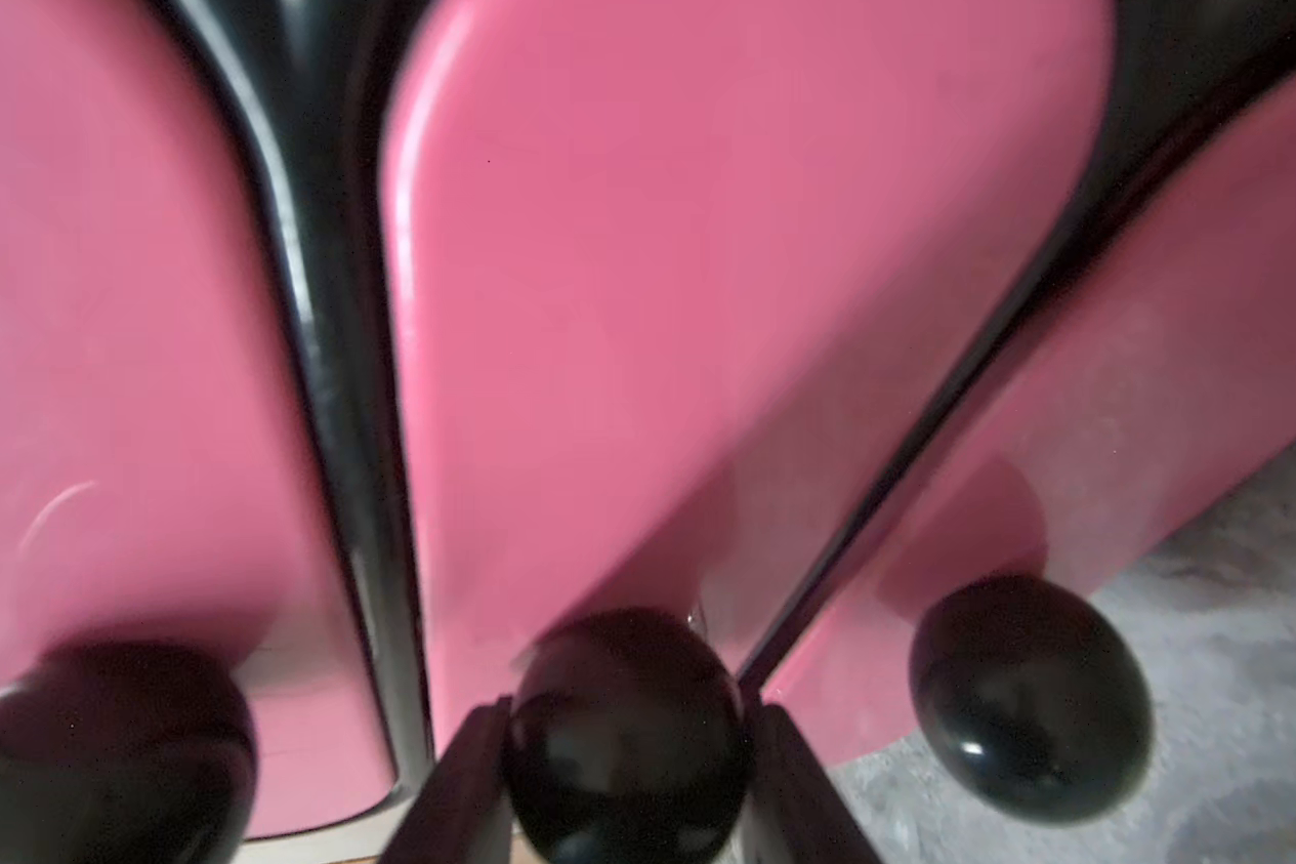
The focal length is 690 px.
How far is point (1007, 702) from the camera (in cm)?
9.2
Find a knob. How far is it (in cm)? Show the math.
Position in the image: (1031, 696)
Edge pixels: (936, 755), (1127, 646)
Span in the image = √((1127 - 936)² + (755 - 646)²) = 220 px
True span ≈ 3.0 cm
Depth = focal length × true span / span in the image = 690 × 3.0 / 220 = 9.4 cm
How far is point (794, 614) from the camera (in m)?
0.101
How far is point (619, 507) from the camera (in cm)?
7.5
